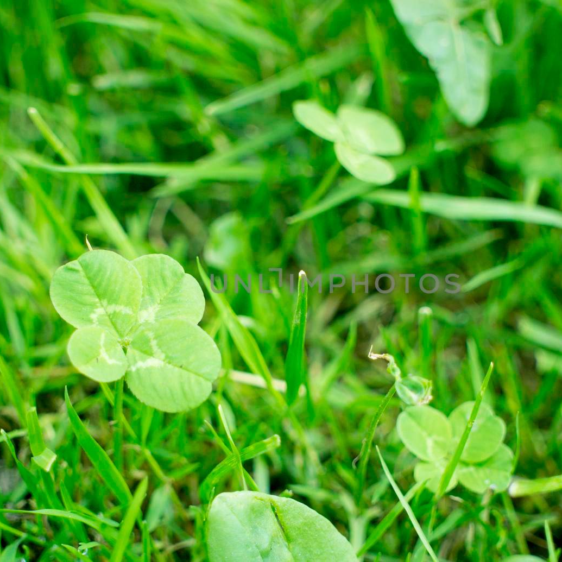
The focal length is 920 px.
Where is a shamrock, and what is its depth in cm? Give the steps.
Pixel: (137, 327)
Edges: (69, 262), (210, 391)
Span in the image = √((210 - 69)² + (391 - 262)²) = 191 px
Actual span ≈ 3.9 cm
Distance from the camera = focal length × actual span / span in the image = 920 × 3.9 / 191 = 18.8 cm
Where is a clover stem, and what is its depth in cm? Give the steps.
Pixel: (118, 424)
Edges: (117, 469), (120, 379)
Span in the image = √((120 - 117)² + (469 - 379)²) = 90 px
Actual span ≈ 1.8 cm
Distance from the camera = focal length × actual span / span in the image = 920 × 1.8 / 90 = 18.4 cm
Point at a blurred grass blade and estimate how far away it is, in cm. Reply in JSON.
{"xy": [515, 215], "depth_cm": 23.5}
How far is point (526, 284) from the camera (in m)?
0.249
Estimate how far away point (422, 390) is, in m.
0.195
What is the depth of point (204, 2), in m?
0.265
